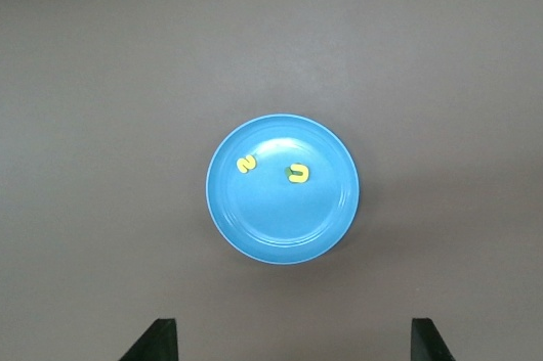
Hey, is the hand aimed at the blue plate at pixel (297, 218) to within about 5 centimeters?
yes
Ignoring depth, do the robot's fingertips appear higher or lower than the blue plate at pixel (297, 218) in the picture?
lower
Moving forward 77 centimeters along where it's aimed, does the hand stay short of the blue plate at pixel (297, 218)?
no
